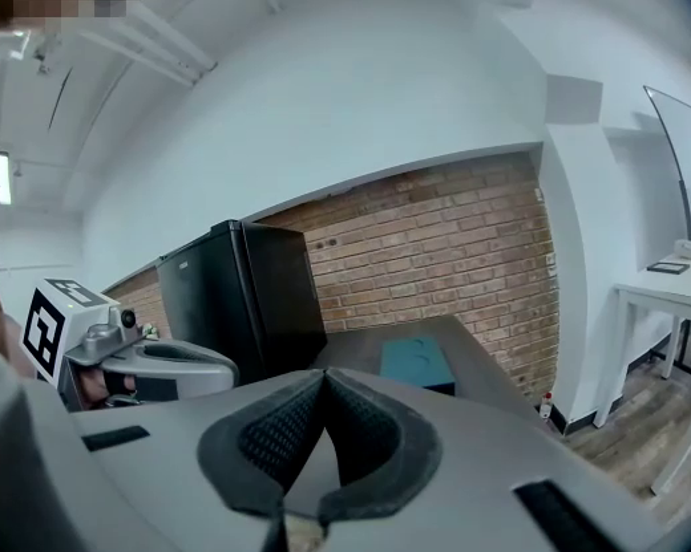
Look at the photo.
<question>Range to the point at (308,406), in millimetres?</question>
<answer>87 mm</answer>
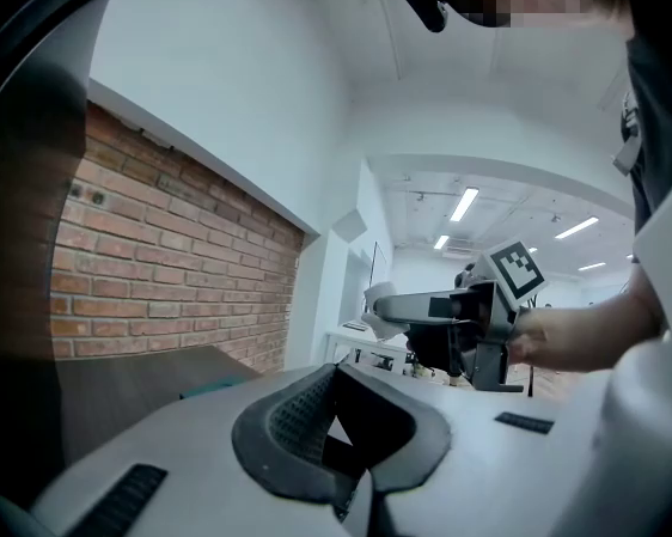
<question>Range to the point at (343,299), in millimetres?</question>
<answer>1818 mm</answer>
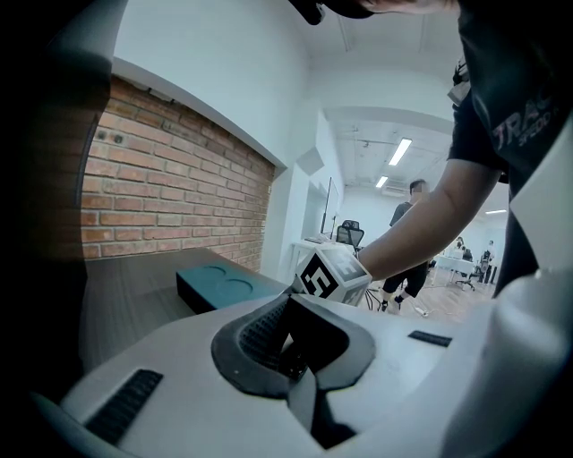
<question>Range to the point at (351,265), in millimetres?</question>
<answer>167 mm</answer>
